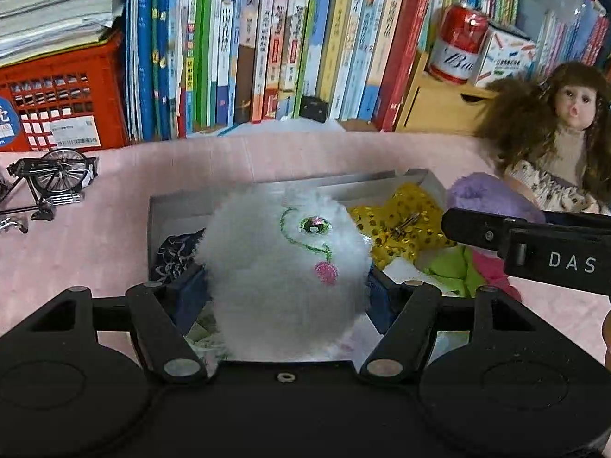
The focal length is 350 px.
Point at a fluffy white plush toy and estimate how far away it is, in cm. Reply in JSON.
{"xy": [288, 263], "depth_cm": 12.5}
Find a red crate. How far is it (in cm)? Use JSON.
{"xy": [24, 115], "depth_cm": 31.7}
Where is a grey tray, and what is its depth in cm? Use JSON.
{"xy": [176, 215], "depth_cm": 31.0}
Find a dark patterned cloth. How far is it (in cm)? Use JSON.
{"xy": [172, 258], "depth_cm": 24.8}
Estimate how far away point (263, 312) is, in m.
0.119
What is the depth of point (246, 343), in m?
0.122
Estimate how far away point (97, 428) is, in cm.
3.8
